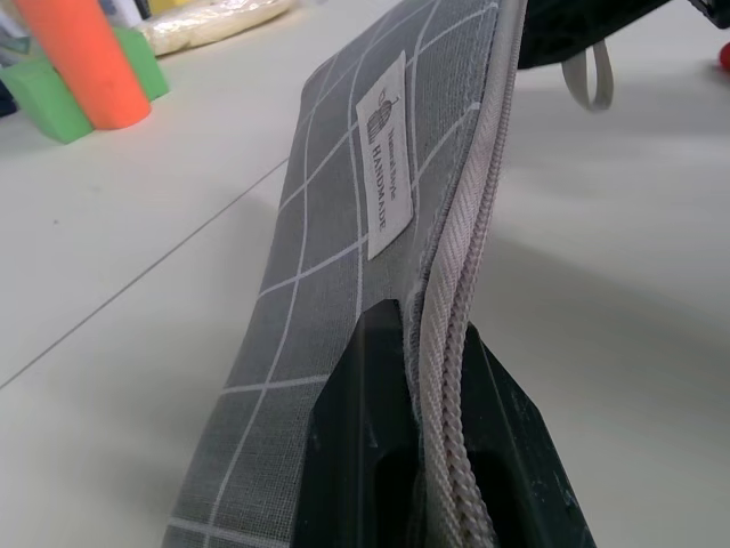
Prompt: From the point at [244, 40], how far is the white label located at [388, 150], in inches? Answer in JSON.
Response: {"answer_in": 16.4}

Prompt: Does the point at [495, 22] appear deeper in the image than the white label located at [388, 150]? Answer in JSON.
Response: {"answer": false}

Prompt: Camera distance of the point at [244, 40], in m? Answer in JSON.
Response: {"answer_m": 0.463}

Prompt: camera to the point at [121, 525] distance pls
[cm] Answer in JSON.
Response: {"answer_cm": 12.3}

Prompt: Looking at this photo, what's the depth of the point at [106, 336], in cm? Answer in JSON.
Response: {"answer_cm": 19.6}

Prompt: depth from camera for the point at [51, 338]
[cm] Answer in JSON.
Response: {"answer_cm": 20.0}

